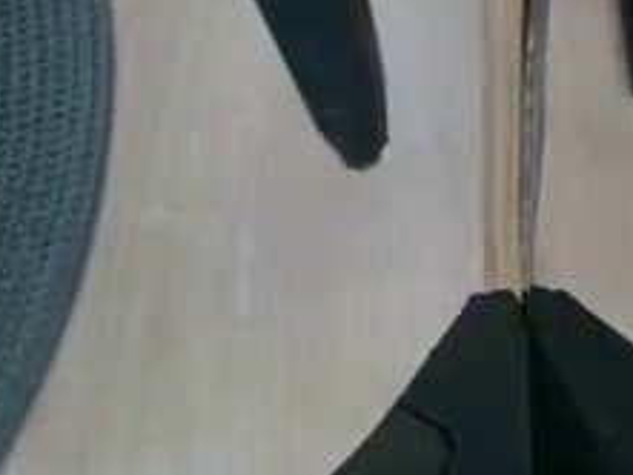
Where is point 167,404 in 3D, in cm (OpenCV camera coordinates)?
(-3.4, 3.8, 22.5)

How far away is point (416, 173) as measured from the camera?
8.69 inches

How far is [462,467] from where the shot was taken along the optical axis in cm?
6.6

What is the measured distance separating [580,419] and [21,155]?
20.8 centimetres

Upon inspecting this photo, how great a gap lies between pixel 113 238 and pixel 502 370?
6.81 inches

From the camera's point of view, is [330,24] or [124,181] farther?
[124,181]

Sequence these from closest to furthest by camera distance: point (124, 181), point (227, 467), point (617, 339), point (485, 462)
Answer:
point (485, 462) → point (617, 339) → point (227, 467) → point (124, 181)

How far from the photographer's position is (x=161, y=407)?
22.5 cm

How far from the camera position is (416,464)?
67 mm

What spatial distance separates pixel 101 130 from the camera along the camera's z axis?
24.9cm

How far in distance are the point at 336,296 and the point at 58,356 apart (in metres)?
0.071

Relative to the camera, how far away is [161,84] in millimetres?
249

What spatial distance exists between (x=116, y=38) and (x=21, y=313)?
77mm

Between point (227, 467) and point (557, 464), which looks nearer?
point (557, 464)

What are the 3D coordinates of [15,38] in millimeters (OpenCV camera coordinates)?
(-83, -56, 265)

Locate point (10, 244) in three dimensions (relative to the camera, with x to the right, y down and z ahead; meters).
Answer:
(-0.077, 0.001, 0.248)

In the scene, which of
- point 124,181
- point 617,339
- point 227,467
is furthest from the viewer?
point 124,181

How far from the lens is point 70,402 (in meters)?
0.233

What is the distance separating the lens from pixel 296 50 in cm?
9.9

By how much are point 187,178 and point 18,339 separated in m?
0.056

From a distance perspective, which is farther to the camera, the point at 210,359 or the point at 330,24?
the point at 210,359

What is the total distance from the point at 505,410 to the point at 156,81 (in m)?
0.193

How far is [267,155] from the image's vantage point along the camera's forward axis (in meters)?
0.234
